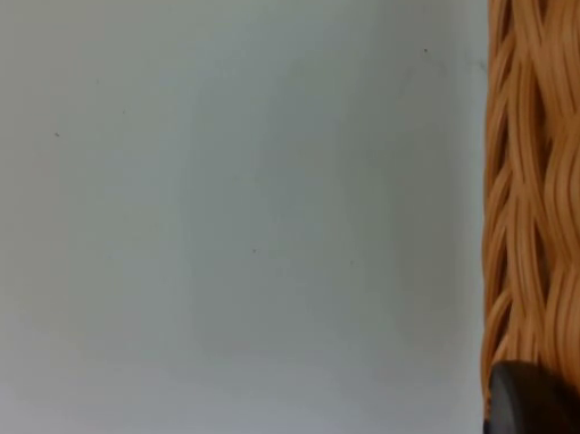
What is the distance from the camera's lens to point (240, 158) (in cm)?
29.5

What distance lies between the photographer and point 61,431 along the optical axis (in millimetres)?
255

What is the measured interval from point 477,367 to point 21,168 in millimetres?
219

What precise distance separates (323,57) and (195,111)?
68 millimetres

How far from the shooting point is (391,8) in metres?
0.331

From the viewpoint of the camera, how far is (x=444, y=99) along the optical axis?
338mm

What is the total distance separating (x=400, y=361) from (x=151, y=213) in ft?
0.426

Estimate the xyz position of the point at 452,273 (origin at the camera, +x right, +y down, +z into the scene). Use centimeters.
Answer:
(7.7, 2.7, 33.1)

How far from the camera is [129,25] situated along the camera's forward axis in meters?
0.282

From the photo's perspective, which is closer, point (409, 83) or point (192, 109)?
point (192, 109)

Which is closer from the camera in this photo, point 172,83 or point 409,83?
point 172,83

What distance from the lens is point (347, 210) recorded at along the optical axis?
0.312m

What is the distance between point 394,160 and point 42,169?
0.155 meters

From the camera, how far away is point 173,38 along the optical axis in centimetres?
28.9

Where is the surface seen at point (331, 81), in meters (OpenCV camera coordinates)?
(0.019, -0.062, 0.317)

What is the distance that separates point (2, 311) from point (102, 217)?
0.049 meters

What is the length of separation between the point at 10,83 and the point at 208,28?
0.272 ft

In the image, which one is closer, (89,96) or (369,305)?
(89,96)

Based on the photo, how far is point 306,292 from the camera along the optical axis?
30.0cm

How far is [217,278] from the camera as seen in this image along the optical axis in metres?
0.285

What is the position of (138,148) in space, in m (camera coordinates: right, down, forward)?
(-0.060, -0.027, 0.278)
